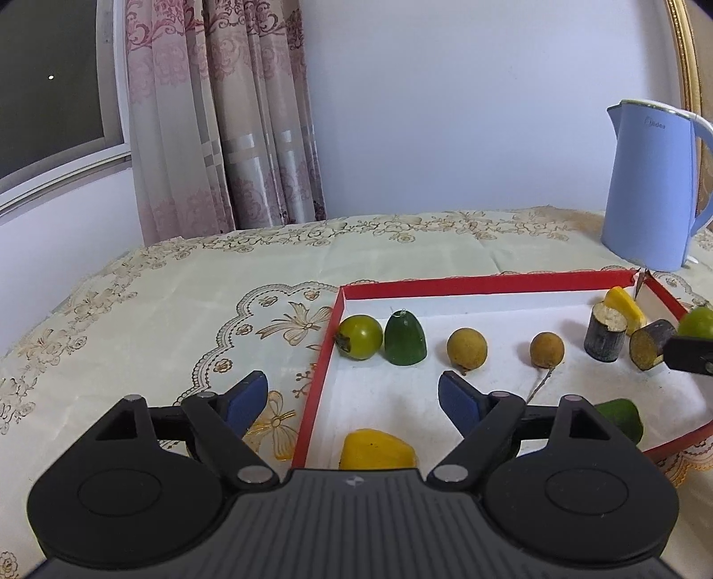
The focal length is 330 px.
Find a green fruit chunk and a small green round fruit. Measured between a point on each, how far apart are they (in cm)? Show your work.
Green fruit chunk: pixel (404, 340), depth ~ 23.2 cm
Small green round fruit: pixel (360, 334), depth ~ 24.1 cm
Offset across the image ~ 3.1 cm
Depth offset = 24.1 - 23.2 = 0.9 cm
Distance = sqrt(offset across the image**2 + depth offset**2) = sqrt(3.1**2 + 0.9**2) = 3.2 cm
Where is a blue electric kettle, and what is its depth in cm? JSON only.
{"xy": [632, 236], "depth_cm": 34.0}
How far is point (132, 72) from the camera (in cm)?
57.2
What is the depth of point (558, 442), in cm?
6.5
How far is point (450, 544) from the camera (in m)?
0.04
